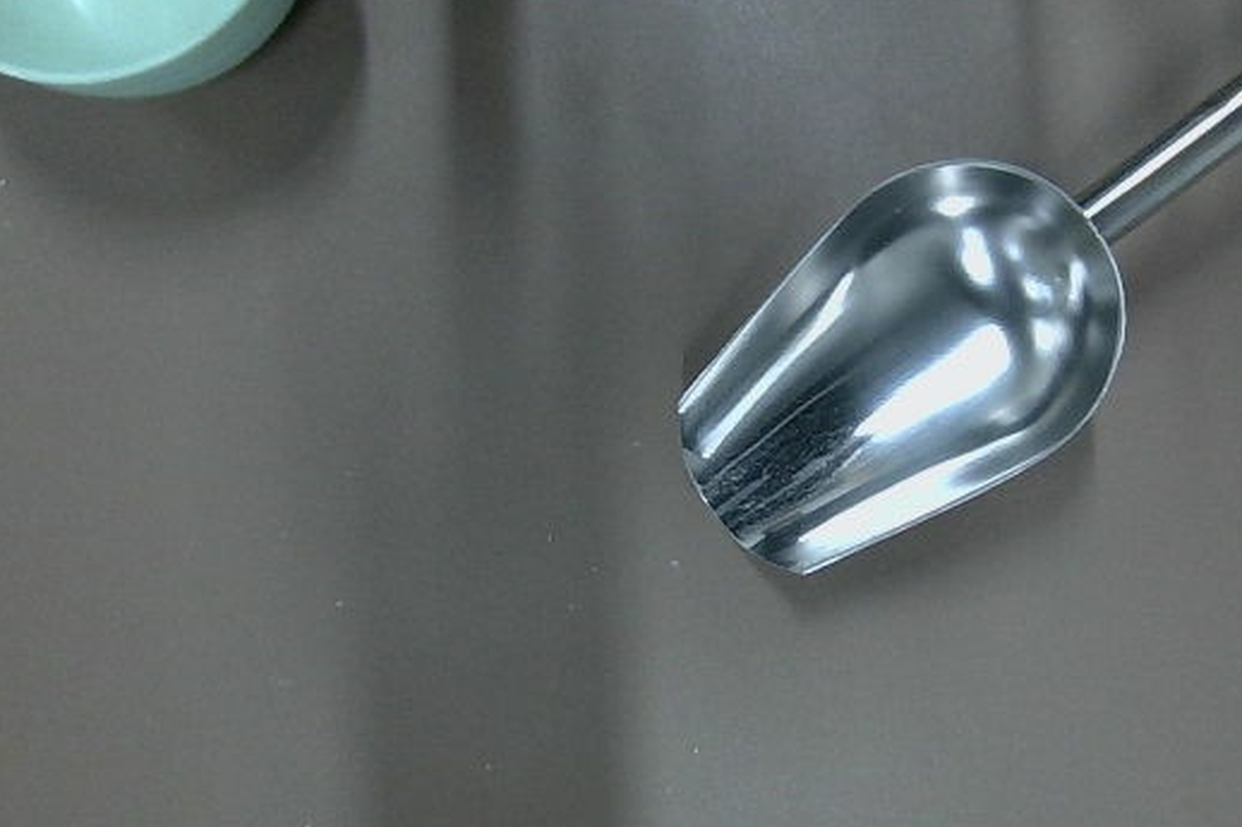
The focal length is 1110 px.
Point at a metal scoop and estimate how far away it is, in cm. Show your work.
Pixel: (936, 346)
Edge pixels: (931, 165), (1118, 351)
Size in the image = √((1118 - 931)² + (351 - 165)²) = 264 px
True size ≈ 8.1 cm
Depth = focal length · true size / size in the image = 1110 · 8.1 / 264 = 34.1 cm
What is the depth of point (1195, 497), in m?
0.37
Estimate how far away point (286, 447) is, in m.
0.38
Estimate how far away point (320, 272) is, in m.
0.38
